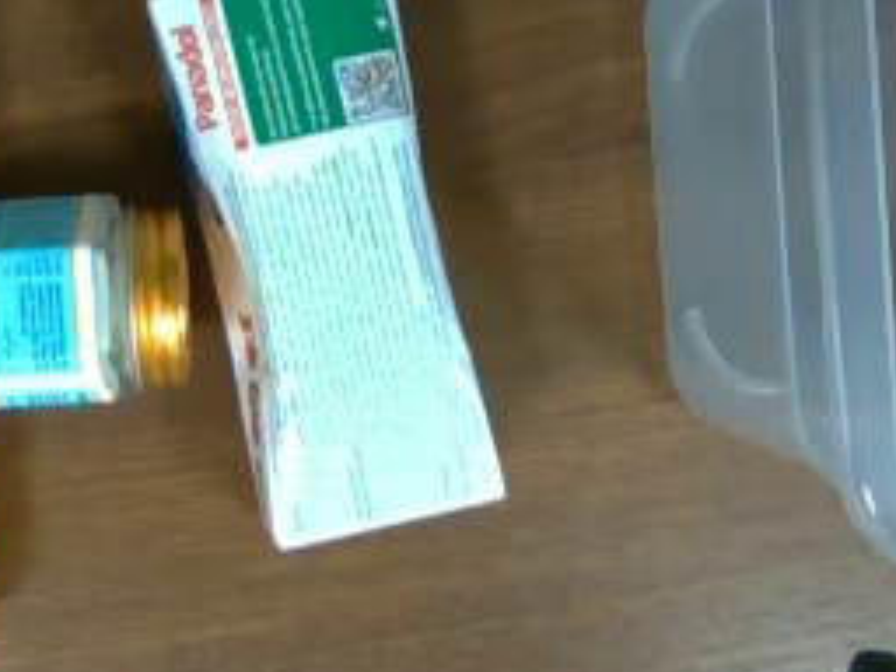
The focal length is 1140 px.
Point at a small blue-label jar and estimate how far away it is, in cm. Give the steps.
Position in the image: (43, 302)
Edge pixels: (55, 199), (66, 409)
Size in the image = √((66 − 55)² + (409 − 199)²) = 210 px
Physical size ≈ 4.3 cm
Distance from the camera = focal length × physical size ÷ size in the image = 1140 × 4.3 ÷ 210 = 23.3 cm
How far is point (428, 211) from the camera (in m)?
0.240
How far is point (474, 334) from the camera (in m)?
0.273
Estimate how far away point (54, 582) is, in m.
0.268
